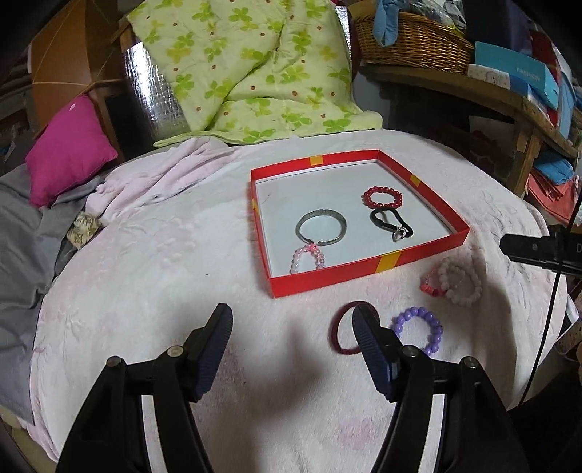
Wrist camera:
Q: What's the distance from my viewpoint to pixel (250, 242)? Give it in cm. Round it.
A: 30
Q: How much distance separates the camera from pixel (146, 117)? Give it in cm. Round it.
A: 73
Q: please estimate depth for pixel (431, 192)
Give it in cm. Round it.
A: 29
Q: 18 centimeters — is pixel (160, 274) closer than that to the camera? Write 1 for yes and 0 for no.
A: 0
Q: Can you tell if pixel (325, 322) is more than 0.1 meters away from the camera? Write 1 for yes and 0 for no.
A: 1
